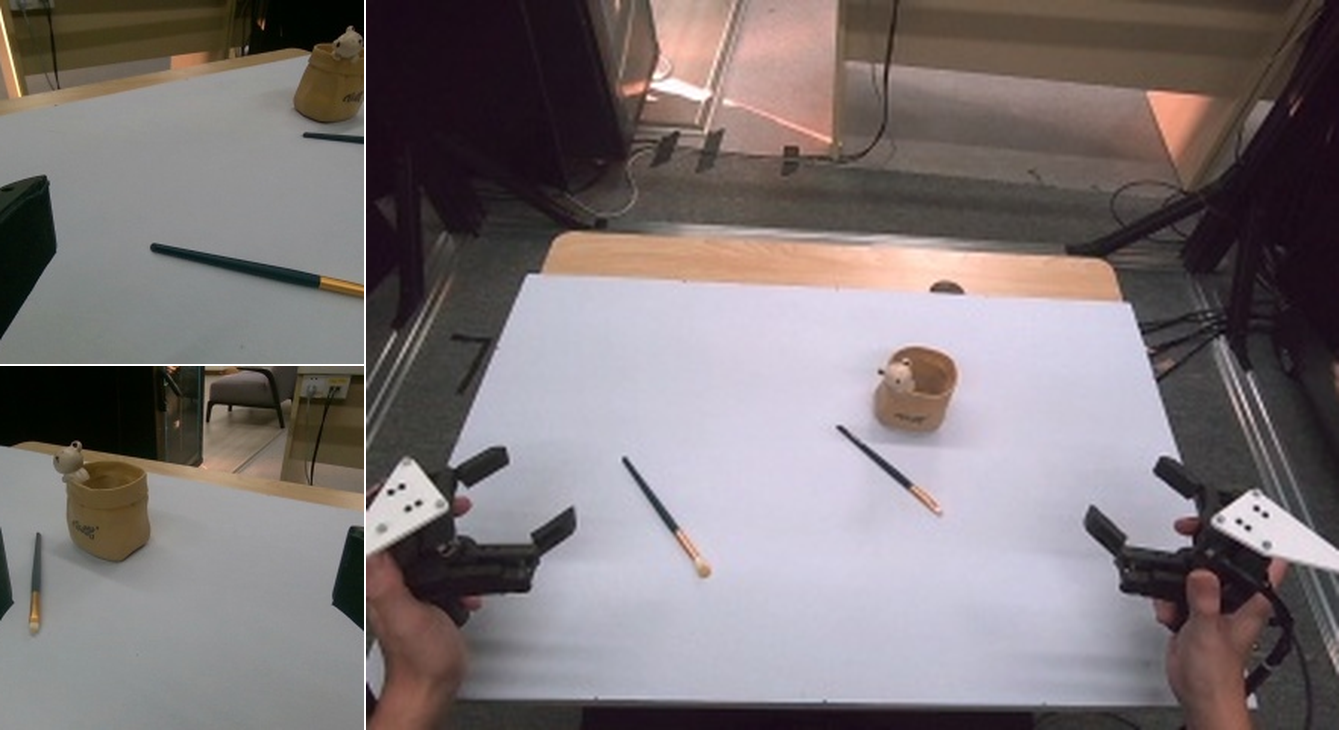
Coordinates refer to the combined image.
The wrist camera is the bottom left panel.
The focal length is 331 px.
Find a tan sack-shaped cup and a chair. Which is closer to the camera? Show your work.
Tan sack-shaped cup: pixel (106, 510), depth ≈ 28.8 cm
Chair: pixel (246, 384), depth ≈ 301.7 cm
Depths: 28.8 < 301.7
Answer: tan sack-shaped cup
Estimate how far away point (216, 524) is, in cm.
37.2
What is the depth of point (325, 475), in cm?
213.6
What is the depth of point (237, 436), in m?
2.920
